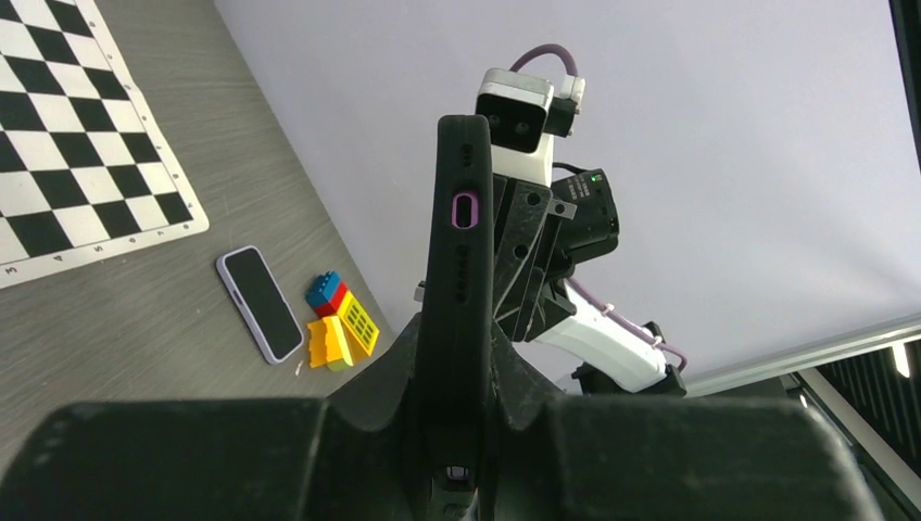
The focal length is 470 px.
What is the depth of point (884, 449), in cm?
344.1
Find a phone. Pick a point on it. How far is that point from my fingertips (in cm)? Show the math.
Where the fingertips would meet: at (450, 319), depth: about 14.9 cm
Phone: at (244, 271), depth: about 59.5 cm
Forward = object depth - fingertip depth = 59.5 - 14.9 = 44.6 cm
Right of the fingertips: about -27.1 cm
Down from the fingertips: about -0.5 cm
Distance = sqrt(forward^2 + right^2 + down^2) = sqrt(44.6^2 + (-27.1)^2 + (-0.5)^2) = 52.2 cm
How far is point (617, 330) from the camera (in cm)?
48.4
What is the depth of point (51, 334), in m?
0.38
